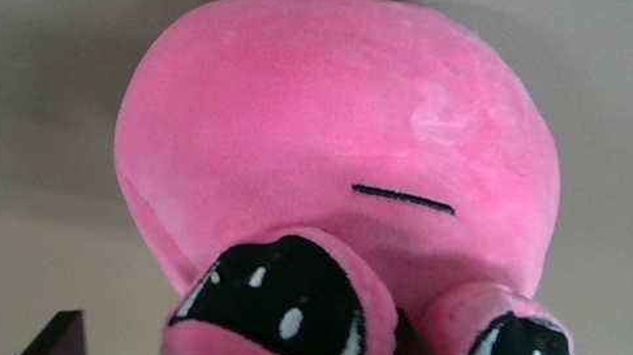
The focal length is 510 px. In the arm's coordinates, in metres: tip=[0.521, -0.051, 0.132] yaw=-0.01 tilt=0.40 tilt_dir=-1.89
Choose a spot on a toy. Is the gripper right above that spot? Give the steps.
Toy: pixel (335, 161)
Spot straight below the gripper: (231, 317)
Error right in the picture ≈ 0.031 m
Error up in the picture ≈ 0.040 m
Picture right, in the arm's axes = (cos(yaw), sin(yaw)) = (cos(-0.01), sin(-0.01)) = (1.000, -0.010)
Picture up, in the arm's axes = (-sin(yaw), cos(yaw)) = (0.010, 1.000)
Move = error right · picture right + error up · picture up = 0.031 · (1.000, -0.010) + 0.040 · (0.010, 1.000) = (0.031, 0.040) m
Target = tip + move = (0.521, -0.051) + (0.031, 0.040) = (0.552, -0.011) m
Distance to move = √(0.031² + 0.040²) = 0.051 m
Lined up (within 0.02 m)? 0.051 ≥ 0.02, so no
